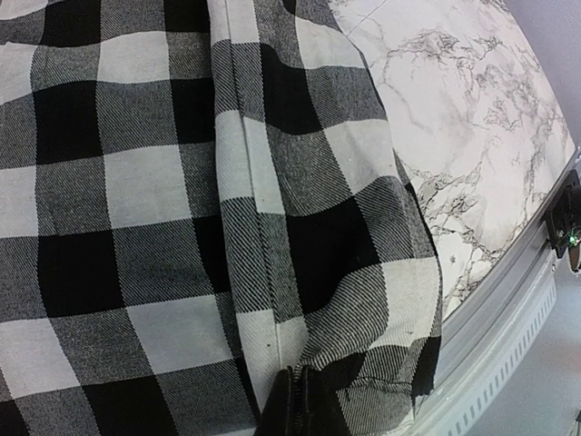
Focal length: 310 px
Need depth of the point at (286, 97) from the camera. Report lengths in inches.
5.6 in
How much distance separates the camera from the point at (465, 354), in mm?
212 mm
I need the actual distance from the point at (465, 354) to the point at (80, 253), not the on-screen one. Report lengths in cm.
27.4 cm
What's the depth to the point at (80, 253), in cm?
11.4 cm
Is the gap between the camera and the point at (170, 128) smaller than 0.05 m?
No
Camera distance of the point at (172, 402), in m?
0.118 m
